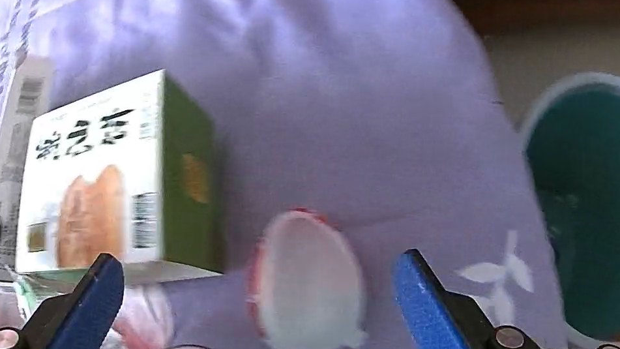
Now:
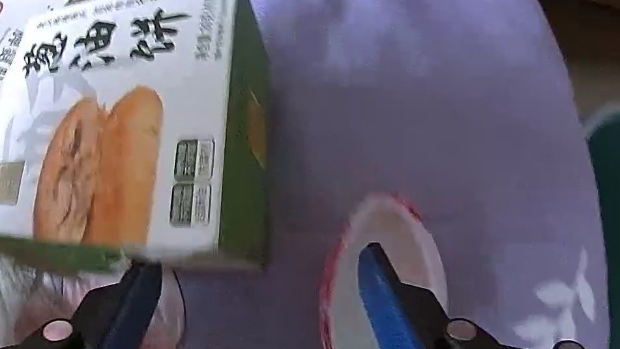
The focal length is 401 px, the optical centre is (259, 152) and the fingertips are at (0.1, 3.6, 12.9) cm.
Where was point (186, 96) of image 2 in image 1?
[136, 167]
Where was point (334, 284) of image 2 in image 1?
[259, 279]
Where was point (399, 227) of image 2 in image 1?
[311, 232]
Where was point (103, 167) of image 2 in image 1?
[93, 219]
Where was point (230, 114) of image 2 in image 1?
[166, 174]
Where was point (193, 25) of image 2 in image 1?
[137, 116]
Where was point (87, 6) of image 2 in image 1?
[70, 108]
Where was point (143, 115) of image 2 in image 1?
[112, 184]
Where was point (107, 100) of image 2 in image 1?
[91, 176]
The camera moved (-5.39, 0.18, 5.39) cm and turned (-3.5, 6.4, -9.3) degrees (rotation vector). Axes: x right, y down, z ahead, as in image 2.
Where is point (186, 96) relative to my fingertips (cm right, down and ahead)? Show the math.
Match in image 1: (136, 167)
Lens distortion: small
Corrected for the turn = (136, 167) rotated by (3.5, -6.4, 9.3) degrees = (86, 118)
Disparity in x = 86 − 186 = -100 px
Pixels from centre = 86 − 259 = -173 px
Depth = (focal length × move right − pixels from centre × move ahead) ÷ disparity = (401 × (-5.39) − (-173) × 5.39) ÷ (-100) = (-2161.39 − (-932.47)) ÷ (-100) = -1228.92 ÷ (-100) = 12.3 cm
Right of the camera = (x − centre x) × depth ÷ focal length = (186 − 259) × 12.3 ÷ 401 = -2.2 cm
Down from the camera = (y − centre y) × depth ÷ focal length = (96 − 152) × 12.3 ÷ 401 = -1.7 cm
From the fingertips = (right, down, depth) − fingertips = (-2.2, -1.7, 12.3) − (0.1, 3.6, 12.9) = (-2.3, -5.3, -0.6) cm
Between the fingers? no
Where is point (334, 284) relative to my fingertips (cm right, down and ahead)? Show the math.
Match in image 1: (259, 279)
Lens distortion: small
Corrected for the turn = (259, 279) rotated by (3.5, -6.4, 9.3) degrees = (196, 248)
Disparity in x = 196 − 334 = -138 px
Pixels from centre = 196 − 259 = -63 px
Depth = (focal length × move right − pixels from centre × move ahead) ÷ disparity = (401 × (-5.39) − (-63) × 5.39) ÷ (-138) = (-2161.39 − (-339.57)) ÷ (-138) = -1821.82 ÷ (-138) = 13.2 cm
Right of the camera ≈ 2.6 cm
Down from the camera ≈ 4.5 cm
From the fingertips = (right, down, depth) − fingertips = (2.6, 4.5, 13.2) − (0.1, 3.6, 12.9) = (2.5, 0.9, 0.3) cm
Between the fingers? maybe
